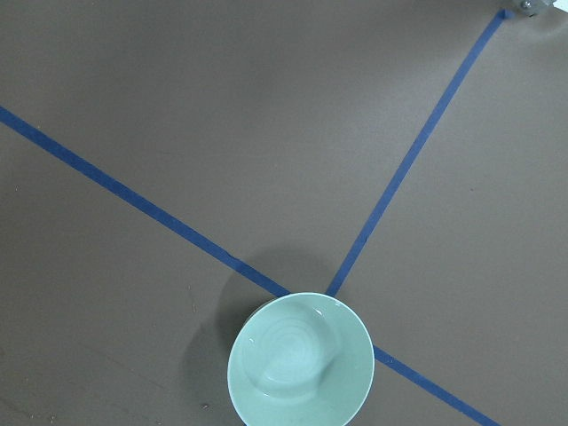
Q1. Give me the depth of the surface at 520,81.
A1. About 0.419 m from the camera.

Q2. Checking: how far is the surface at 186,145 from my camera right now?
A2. Maybe 0.344 m.

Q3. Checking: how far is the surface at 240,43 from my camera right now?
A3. It's 0.353 m away.

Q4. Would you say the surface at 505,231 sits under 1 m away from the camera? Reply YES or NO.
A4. YES

